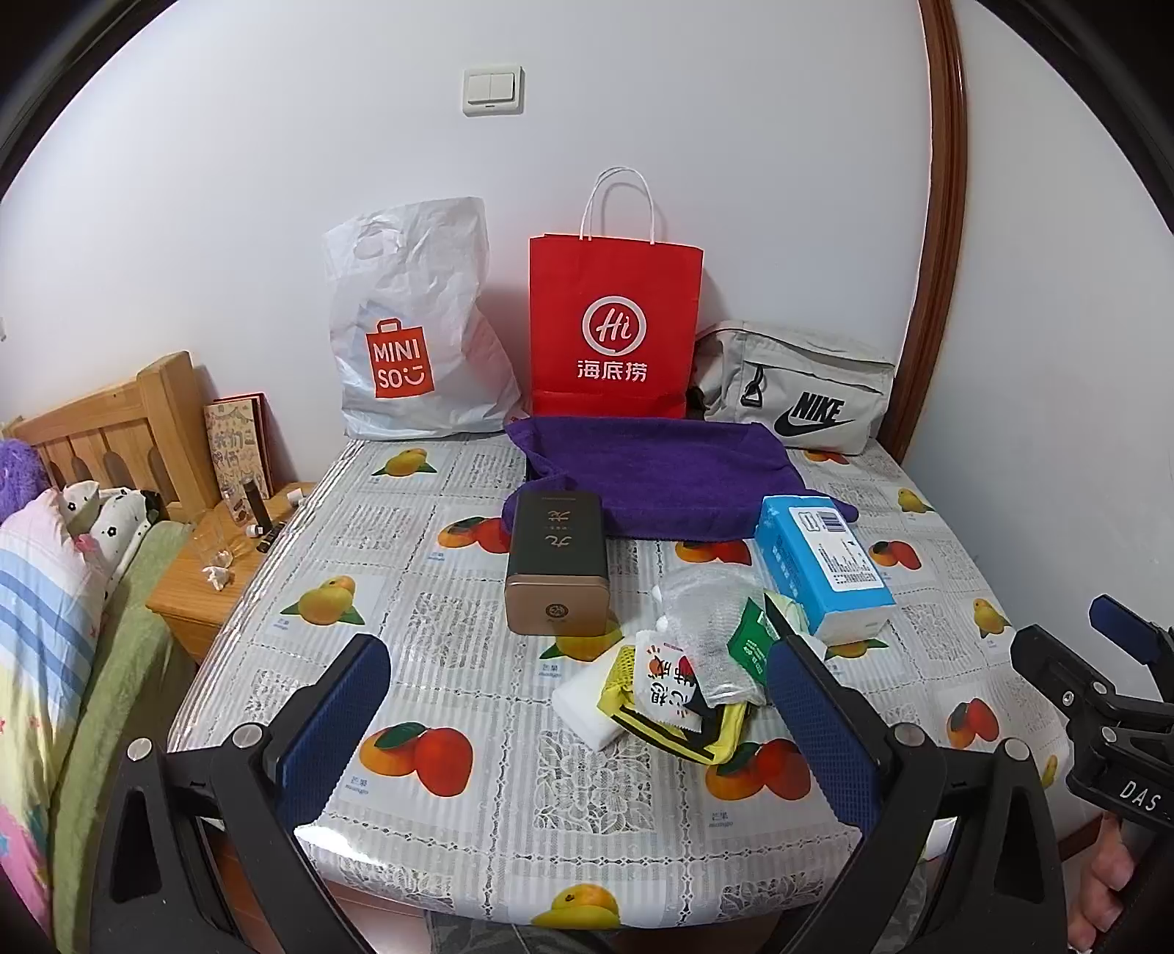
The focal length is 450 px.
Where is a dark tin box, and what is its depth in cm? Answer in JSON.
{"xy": [558, 558], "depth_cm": 35.2}
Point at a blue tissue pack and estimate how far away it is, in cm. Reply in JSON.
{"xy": [822, 573], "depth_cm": 35.5}
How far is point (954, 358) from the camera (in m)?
0.589
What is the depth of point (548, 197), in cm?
55.9
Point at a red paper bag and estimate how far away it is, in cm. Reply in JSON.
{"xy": [613, 331], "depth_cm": 57.5}
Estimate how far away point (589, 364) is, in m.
0.606
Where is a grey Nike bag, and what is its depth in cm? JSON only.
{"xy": [800, 397], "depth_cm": 60.2}
